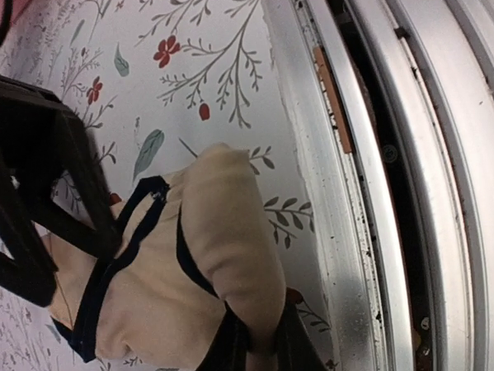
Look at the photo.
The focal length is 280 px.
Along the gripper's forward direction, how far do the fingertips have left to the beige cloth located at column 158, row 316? It's 0.6 cm.
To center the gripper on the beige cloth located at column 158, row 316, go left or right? The answer is left.
